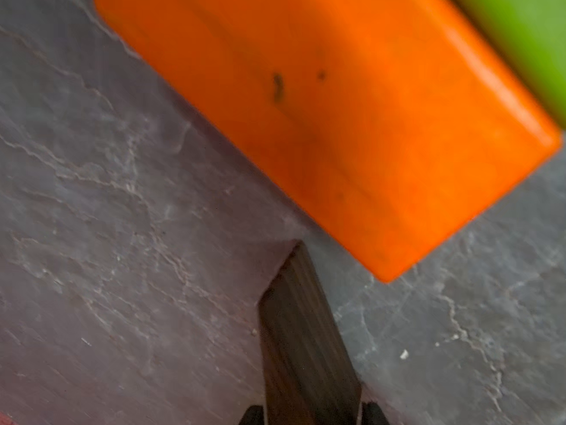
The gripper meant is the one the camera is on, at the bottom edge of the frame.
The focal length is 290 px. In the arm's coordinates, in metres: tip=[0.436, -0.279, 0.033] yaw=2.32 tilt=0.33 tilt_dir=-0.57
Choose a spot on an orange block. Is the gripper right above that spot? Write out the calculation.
Orange block: at (349, 131)
Going straight down, the gripper lands at: (327, 373)
Error right in the image ≈ 0.009 m
Error up in the image ≈ 0.086 m
Image right, in the arm's axes = (cos(yaw), sin(yaw)) = (cos(2.32), sin(2.32)) = (-0.681, 0.732)
Image up, in the arm's axes = (-sin(yaw), cos(yaw)) = (-0.732, -0.681)
Move = error right × image right + error up × image up = 0.009 × (-0.681, 0.732) + 0.086 × (-0.732, -0.681) = (-0.069, -0.052) m
Goal = tip + move = (0.436, -0.279) + (-0.069, -0.052) = (0.367, -0.331) m
Distance to move = √((-0.069)² + (-0.052)²) = 0.086 m
Lined up (within 0.02 m)? 0.086 ≥ 0.02, so no
